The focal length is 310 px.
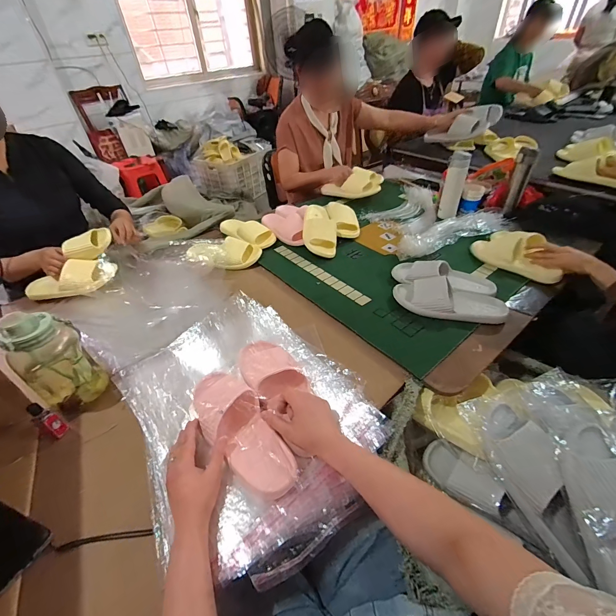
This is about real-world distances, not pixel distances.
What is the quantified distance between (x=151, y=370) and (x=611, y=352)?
1196 millimetres

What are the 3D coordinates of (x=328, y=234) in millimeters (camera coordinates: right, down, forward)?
(67, -239, 999)

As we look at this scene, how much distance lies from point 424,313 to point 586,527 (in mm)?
448

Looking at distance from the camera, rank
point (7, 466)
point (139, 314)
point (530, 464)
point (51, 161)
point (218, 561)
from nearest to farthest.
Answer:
point (218, 561)
point (530, 464)
point (7, 466)
point (139, 314)
point (51, 161)

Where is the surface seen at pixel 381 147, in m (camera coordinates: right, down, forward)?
(0.520, -1.136, 2.184)

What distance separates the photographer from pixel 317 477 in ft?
1.59

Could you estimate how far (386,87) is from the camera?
2019mm

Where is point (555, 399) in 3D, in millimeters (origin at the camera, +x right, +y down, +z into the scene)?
(448, 166, 557)

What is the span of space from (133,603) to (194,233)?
102.9 centimetres

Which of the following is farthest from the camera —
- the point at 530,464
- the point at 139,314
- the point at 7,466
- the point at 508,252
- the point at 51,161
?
the point at 51,161

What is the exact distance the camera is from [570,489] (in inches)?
17.15

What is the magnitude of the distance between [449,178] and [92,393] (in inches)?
47.72

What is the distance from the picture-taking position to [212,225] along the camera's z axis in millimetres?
1177

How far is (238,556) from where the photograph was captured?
1.363ft

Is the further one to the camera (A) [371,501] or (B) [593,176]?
(B) [593,176]

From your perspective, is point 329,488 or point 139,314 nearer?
point 329,488

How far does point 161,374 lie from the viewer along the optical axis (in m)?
0.60

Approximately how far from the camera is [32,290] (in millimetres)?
887

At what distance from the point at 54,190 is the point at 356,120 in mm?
1353

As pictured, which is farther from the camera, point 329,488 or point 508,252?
point 508,252

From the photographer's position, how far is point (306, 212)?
3.630ft

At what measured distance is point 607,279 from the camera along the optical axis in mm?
761

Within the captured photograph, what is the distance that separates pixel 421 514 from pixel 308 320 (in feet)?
1.51
